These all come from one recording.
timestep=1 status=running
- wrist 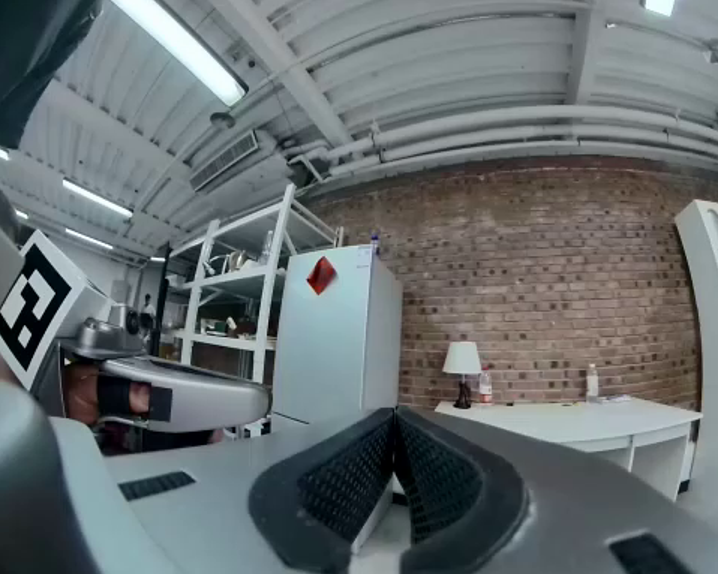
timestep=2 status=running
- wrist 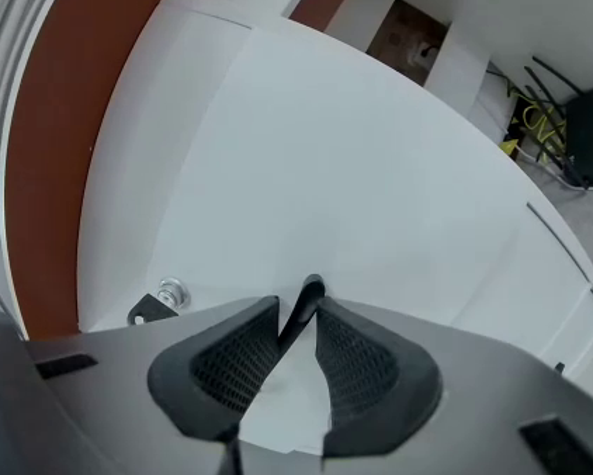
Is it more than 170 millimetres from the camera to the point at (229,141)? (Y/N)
N
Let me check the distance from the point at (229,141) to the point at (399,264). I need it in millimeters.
The estimated distance from the point at (399,264) to the point at (229,141) is 111 millimetres.
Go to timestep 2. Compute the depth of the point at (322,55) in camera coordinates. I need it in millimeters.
The range from the camera to the point at (322,55) is 81 millimetres.
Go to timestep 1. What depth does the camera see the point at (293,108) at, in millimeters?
The estimated depth of the point at (293,108) from the camera is 1633 millimetres.
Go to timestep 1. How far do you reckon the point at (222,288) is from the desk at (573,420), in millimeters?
The actual distance between the point at (222,288) and the desk at (573,420) is close to 2285 millimetres.
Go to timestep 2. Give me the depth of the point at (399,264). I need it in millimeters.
The camera sees the point at (399,264) at a depth of 111 millimetres.
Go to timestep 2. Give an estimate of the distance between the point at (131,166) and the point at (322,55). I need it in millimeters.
The actual distance between the point at (131,166) and the point at (322,55) is close to 124 millimetres.
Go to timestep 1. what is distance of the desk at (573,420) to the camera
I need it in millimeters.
The desk at (573,420) has a depth from the camera of 592 millimetres.
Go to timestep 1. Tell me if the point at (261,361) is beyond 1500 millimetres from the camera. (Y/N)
N
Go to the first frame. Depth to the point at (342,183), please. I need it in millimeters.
The point at (342,183) sits 2063 millimetres from the camera.
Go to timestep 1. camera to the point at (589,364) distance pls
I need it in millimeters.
Measured from the camera, the point at (589,364) is 805 millimetres away.
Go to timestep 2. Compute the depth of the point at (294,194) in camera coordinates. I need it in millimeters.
The point at (294,194) has a depth from the camera of 103 millimetres.
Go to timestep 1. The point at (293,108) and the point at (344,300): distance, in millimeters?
The point at (293,108) and the point at (344,300) are 1758 millimetres apart.
